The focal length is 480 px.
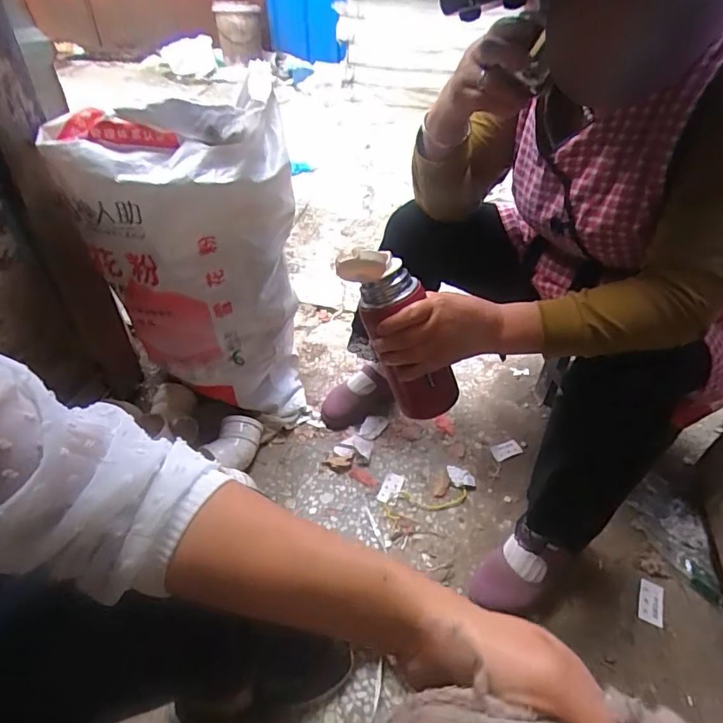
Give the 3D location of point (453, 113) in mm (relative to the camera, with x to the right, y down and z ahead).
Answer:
(102, -273, 530)

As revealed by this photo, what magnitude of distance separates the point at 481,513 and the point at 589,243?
49.6 centimetres

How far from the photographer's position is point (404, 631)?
25.1cm

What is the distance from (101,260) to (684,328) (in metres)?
0.789

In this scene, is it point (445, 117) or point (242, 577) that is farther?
point (445, 117)

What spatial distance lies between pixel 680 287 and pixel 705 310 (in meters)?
0.034

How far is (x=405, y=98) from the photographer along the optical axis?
8.246 feet

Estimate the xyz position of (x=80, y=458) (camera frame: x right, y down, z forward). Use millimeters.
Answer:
(-158, 55, 269)

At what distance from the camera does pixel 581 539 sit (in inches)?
25.58

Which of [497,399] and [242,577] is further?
[497,399]

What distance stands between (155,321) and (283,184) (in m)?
0.310

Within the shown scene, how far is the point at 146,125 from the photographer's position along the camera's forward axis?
660 mm

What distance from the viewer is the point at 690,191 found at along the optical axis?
501 mm

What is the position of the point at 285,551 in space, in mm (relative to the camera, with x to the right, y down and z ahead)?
(-43, 108, 274)

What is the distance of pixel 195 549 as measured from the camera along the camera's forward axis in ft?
0.917

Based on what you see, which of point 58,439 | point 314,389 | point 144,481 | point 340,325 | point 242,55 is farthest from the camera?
point 242,55

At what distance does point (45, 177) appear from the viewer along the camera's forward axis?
0.695m

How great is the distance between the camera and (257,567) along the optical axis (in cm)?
27.4

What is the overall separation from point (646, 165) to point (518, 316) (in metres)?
0.215

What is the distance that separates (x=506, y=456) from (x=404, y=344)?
1.836ft

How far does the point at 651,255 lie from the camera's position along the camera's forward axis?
542mm

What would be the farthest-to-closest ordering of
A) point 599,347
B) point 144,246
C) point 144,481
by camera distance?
point 144,246, point 599,347, point 144,481
